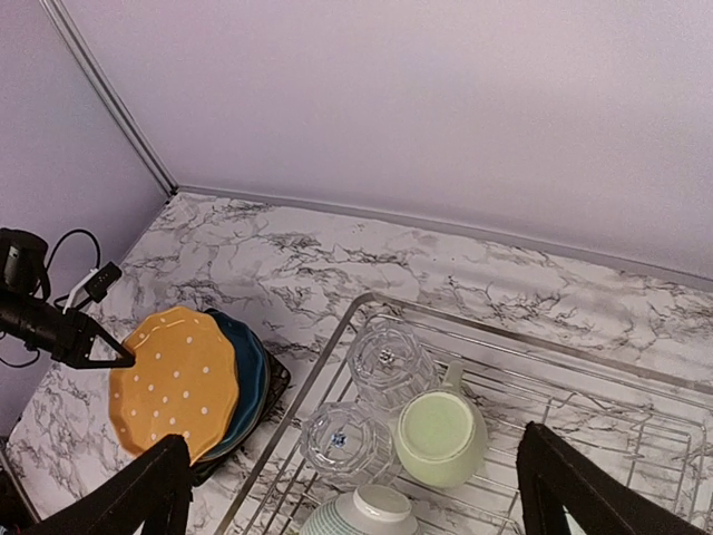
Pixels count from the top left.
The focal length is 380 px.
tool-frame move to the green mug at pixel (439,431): 6 centimeters right / 13 centimeters down / 11 centimeters forward.
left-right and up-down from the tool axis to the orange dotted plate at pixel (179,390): 19 centimeters left / 22 centimeters down.
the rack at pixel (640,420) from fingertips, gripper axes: 31 centimeters right / 20 centimeters down / 14 centimeters forward.
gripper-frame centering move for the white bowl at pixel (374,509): 2 centimeters right / 19 centimeters down.
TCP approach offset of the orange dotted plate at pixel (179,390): 23 centimeters.
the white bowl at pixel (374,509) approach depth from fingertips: 8 centimeters.
